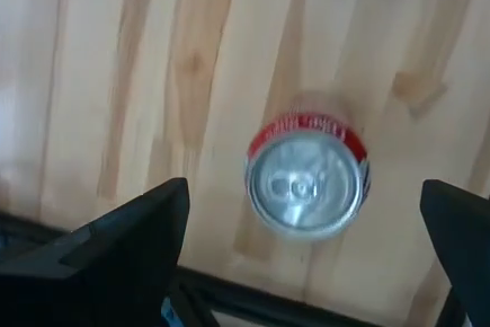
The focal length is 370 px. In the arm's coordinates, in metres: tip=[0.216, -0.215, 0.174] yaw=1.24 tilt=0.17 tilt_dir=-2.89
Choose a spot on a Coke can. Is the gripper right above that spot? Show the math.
Coke can: pixel (308, 162)
Spot straight below the gripper: (307, 145)
Error right in the picture ≈ 0.000 m
Error up in the picture ≈ -0.009 m
Picture right, in the arm's axes = (cos(yaw), sin(yaw)) = (cos(1.24), sin(1.24)) = (0.325, 0.946)
Picture up, in the arm's axes = (-sin(yaw), cos(yaw)) = (-0.946, 0.325)
Move = error right · picture right + error up · picture up = 0.000 · (0.325, 0.946) + (-0.009) · (-0.946, 0.325) = (0.009, -0.003) m
New position = tip + move = (0.216, -0.215) + (0.009, -0.003) = (0.225, -0.218) m
Length of the move = √(0.009² + (-0.003)²) = 0.009 m
Lined up (within 0.02 m)? 0.009 < 0.02, so yes
